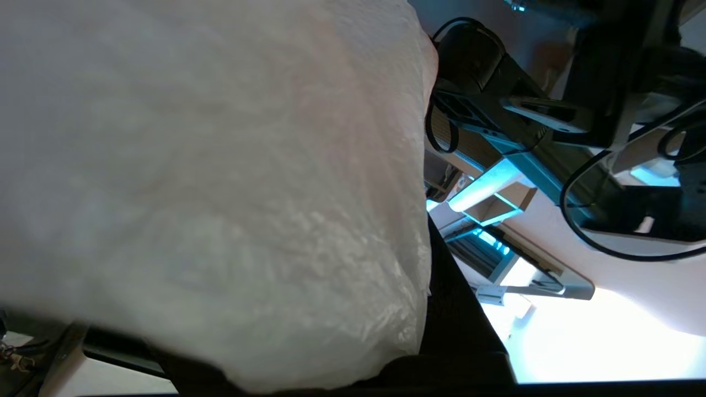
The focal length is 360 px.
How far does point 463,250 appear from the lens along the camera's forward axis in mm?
3100

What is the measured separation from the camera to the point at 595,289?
1.746 m

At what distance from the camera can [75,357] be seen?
327 millimetres

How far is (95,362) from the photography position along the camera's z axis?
0.335 metres
